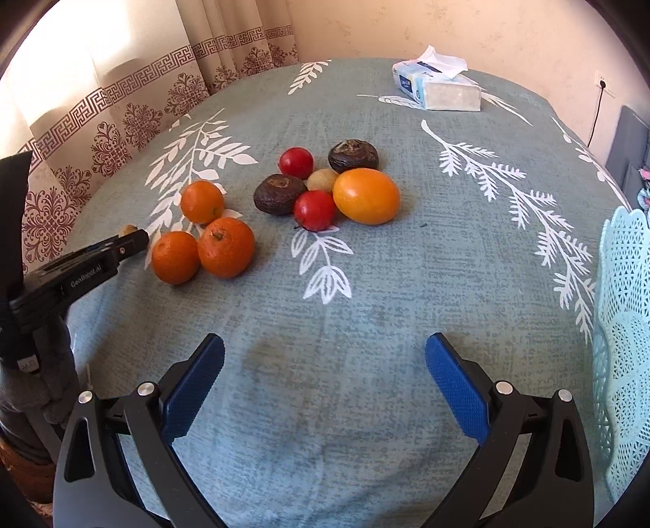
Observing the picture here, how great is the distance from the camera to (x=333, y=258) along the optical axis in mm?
154

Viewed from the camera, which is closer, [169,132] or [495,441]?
[495,441]

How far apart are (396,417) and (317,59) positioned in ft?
4.015

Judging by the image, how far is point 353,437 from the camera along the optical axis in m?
0.091

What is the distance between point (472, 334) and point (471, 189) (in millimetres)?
120

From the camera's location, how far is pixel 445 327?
11.6cm

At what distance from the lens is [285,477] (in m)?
0.083

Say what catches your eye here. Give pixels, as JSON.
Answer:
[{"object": "pale lattice basket", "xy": [621, 325]}]

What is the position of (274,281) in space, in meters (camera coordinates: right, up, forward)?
(-0.029, -0.009, 0.151)

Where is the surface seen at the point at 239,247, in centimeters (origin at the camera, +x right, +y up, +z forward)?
(-5.0, 1.2, 14.4)

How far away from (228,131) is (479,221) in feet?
1.082

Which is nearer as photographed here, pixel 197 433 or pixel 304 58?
pixel 197 433

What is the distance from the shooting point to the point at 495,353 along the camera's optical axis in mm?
101

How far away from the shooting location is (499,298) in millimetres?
118

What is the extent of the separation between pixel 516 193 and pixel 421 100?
0.605 ft

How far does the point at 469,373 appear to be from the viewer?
71mm

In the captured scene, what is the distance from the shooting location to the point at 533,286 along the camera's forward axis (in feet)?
0.378

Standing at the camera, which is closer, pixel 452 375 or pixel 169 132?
pixel 452 375
